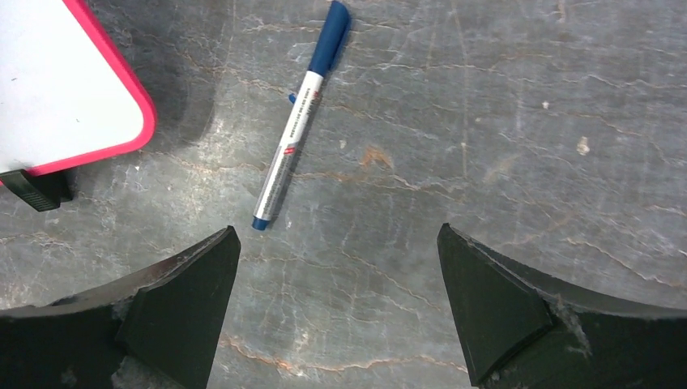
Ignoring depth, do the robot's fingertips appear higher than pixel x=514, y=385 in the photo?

yes

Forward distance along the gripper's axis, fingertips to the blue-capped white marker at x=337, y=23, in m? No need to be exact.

0.12

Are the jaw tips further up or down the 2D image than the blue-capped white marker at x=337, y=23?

down

